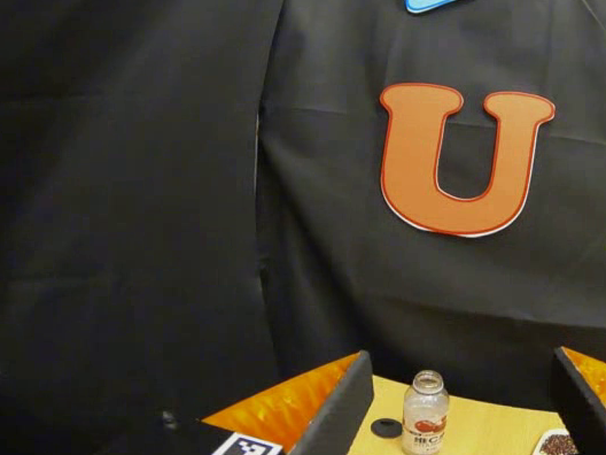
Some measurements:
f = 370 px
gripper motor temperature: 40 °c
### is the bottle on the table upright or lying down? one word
upright

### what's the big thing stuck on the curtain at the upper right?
a cutout letter u

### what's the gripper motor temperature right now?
the gripper motor is at 40 °c.

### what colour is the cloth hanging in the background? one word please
black

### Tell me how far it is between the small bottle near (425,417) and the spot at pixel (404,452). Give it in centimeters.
13.1 centimetres.

